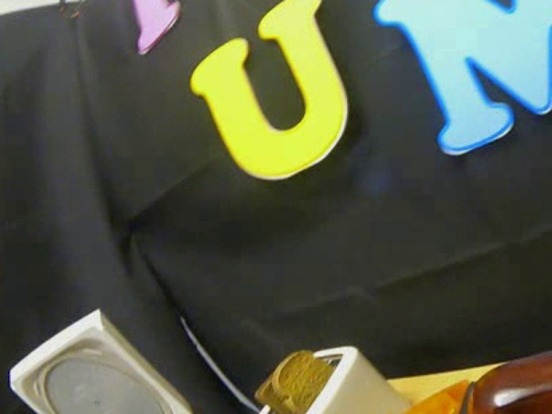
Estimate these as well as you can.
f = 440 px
Estimate the camera's range to the surface at <174, 286>.
Approximately 105 cm.
Could you figure out which of the surface at <323, 403> and the surface at <536, 276> is farther away?
The surface at <536, 276>.
How much is the distance from the surface at <287, 93> to the surface at <323, 403>?
Approximately 53 cm.
At what distance from the camera does the surface at <527, 91> appear?
Approximately 49 cm.
Check which of the surface at <491, 152> and the surface at <287, 93> is farther from the camera.
The surface at <287, 93>.
From the surface at <527, 91>, how far is the surface at <536, 276>?
Approximately 32 cm.
What's the straight distance from the surface at <174, 286> over to the surface at <480, 42>?
Approximately 90 cm.
